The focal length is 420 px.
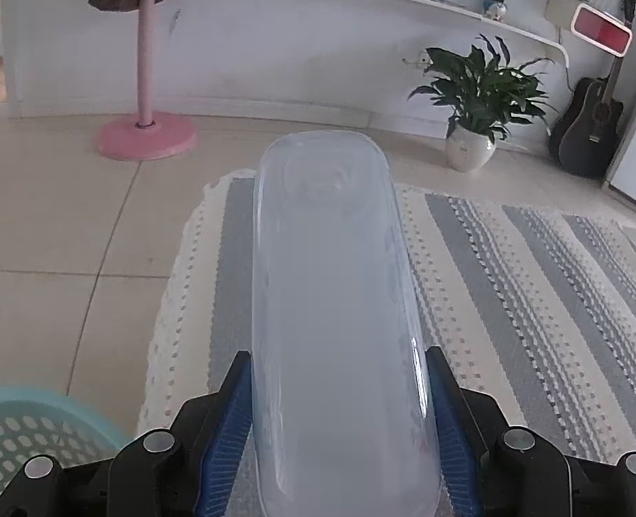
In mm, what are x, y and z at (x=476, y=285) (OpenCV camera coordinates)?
(163, 28, 411)

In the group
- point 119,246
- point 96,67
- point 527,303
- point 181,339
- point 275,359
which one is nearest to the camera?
point 275,359

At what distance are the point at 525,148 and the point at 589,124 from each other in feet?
1.200

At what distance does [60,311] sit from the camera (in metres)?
0.762

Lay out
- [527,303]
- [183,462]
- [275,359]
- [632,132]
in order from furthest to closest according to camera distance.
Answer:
[632,132] → [527,303] → [275,359] → [183,462]

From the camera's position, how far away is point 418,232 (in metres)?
0.465

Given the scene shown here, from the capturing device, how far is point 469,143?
1.462m

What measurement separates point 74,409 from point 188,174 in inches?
40.17

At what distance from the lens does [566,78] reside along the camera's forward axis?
161.4 cm

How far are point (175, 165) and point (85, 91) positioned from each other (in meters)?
0.630

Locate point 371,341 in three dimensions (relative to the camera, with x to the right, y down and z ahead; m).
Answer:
(0.013, 0.020, 0.098)

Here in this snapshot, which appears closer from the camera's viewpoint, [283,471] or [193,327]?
[283,471]

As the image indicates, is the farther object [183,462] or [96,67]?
[96,67]

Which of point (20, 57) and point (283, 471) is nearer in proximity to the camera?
point (283, 471)

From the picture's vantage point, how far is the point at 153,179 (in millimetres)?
1179

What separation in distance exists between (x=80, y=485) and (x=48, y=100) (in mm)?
1837

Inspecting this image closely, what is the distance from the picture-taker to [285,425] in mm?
91

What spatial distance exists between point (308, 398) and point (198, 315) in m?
0.255

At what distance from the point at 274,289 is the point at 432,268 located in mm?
341

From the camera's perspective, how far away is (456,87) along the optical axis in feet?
4.501

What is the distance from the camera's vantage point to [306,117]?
1643 millimetres

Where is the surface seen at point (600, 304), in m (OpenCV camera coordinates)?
(0.336, 0.056, 0.420)

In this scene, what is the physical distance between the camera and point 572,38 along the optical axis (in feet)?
4.865
